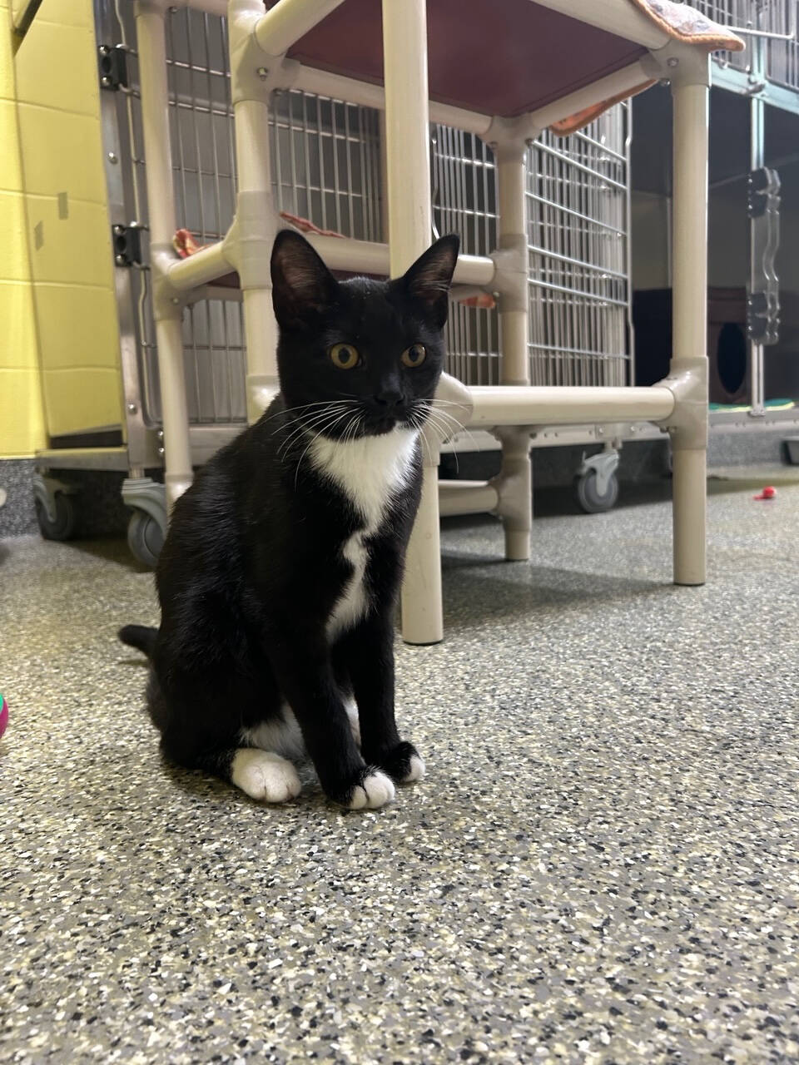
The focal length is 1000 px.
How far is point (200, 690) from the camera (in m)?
0.763
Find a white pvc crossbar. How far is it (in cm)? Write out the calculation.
Pixel: (566, 406)
Edges: (453, 413), (672, 403)
Span in pixels = √((672 − 453)² + (413 − 403)²) = 219 px
Actual span ≈ 24.5 cm
Depth = focal length × actual span ÷ span in pixels = 1000 × 24.5 ÷ 219 = 111.9 cm
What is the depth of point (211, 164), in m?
1.472
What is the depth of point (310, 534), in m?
0.741
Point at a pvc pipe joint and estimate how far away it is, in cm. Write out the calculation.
Pixel: (687, 403)
Edges: (687, 359), (688, 449)
Span in pixels = √((688 − 687)² + (449 − 359)²) = 90 px
Actual span ≈ 11.1 cm
Depth = focal length × actual span ÷ span in pixels = 1000 × 11.1 ÷ 90 = 123.3 cm
